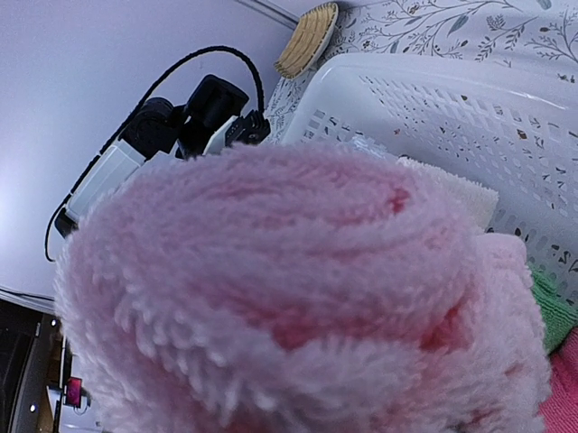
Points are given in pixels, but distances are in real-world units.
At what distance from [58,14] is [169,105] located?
1.551ft

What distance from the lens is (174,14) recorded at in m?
0.574

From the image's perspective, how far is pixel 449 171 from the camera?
0.793 feet

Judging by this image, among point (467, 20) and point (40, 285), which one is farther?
point (40, 285)

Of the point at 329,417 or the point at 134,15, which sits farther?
the point at 134,15

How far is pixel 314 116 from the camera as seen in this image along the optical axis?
26.2cm

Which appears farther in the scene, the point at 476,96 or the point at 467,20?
the point at 467,20

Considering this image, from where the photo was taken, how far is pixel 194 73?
2.148ft

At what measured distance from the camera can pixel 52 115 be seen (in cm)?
55.9

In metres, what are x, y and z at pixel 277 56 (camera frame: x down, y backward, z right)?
(-0.395, -0.700, -0.032)

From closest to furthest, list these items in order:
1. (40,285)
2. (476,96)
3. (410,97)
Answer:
1. (476,96)
2. (410,97)
3. (40,285)

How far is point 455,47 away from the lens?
0.250 m

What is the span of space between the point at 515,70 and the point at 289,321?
0.432ft

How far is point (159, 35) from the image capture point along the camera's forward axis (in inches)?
22.98

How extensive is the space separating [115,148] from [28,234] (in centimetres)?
56.0

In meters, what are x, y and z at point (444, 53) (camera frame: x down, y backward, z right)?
(-0.167, -0.262, 0.160)

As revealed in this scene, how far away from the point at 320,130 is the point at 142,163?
0.878 ft

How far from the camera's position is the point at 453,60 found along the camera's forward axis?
4.98 inches

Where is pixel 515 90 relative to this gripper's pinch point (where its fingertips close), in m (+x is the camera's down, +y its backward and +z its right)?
(-0.103, -0.002, 0.091)

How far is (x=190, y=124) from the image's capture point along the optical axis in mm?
409

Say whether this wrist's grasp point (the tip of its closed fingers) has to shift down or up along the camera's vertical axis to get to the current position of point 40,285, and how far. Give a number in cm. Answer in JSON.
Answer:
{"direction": "down", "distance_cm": 16.2}

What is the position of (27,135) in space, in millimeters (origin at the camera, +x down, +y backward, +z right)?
(-193, -546, -644)

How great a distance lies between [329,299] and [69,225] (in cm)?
50.1

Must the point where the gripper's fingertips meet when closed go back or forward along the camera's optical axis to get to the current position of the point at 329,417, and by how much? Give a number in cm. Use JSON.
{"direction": "back", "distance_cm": 5.2}

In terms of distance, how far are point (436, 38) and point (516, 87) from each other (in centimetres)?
24.0

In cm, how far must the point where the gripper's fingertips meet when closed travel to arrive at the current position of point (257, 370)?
5.9

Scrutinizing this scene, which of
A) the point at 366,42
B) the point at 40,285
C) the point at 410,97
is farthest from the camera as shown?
the point at 40,285
